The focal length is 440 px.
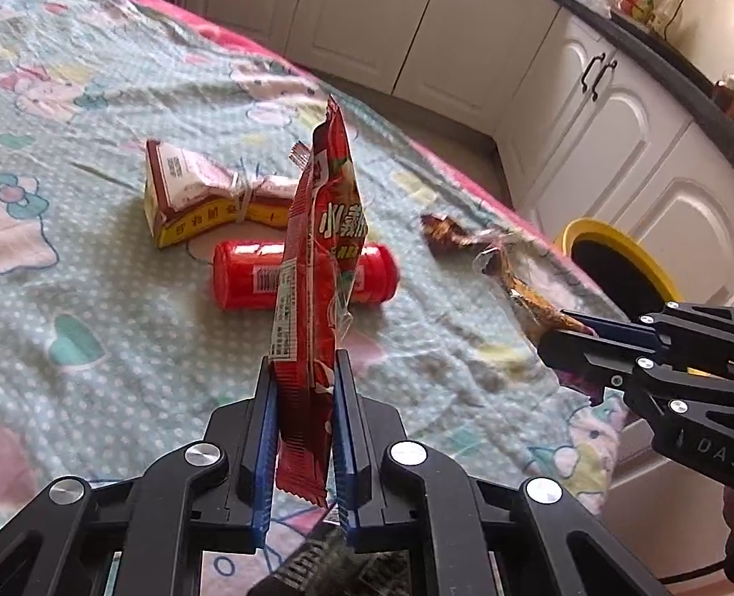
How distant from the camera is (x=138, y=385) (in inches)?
6.43

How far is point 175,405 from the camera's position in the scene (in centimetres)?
16.5

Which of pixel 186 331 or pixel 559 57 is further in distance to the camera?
pixel 559 57

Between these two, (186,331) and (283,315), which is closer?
(283,315)

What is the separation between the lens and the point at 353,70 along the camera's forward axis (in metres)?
1.416

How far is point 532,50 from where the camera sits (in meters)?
1.267

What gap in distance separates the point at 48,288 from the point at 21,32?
34.4 cm

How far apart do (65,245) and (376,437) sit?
189mm

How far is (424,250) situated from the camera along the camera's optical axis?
0.284 metres

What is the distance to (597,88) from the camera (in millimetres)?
922

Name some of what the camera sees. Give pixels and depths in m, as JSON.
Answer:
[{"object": "long red snack wrapper", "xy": [318, 256], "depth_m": 0.110}]

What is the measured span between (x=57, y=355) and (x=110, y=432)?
0.043m

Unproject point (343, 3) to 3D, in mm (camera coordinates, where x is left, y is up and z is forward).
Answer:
(45, 965, 1216)

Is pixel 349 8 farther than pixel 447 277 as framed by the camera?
Yes

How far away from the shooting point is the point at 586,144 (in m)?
0.956

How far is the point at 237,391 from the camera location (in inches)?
7.12

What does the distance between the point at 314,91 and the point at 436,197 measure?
144 millimetres

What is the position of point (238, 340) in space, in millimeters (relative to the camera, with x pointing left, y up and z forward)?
(59, -20, 195)
